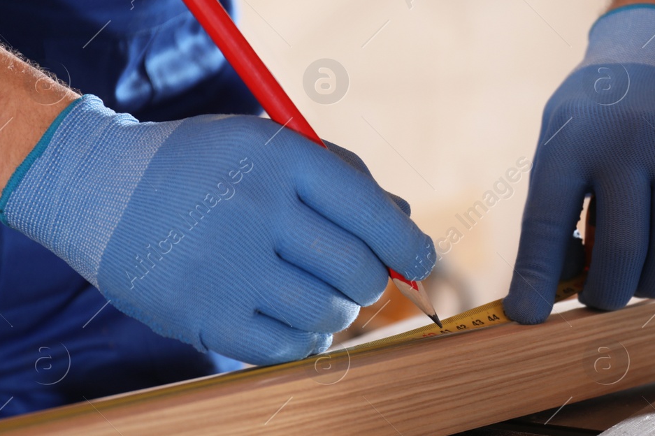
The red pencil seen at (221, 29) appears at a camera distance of 45.7cm.
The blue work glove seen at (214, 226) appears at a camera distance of 44.7cm.
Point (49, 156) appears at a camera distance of 44.5cm.
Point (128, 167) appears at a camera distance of 45.4cm.
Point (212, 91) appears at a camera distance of 66.3cm.
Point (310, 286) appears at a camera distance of 46.1cm.
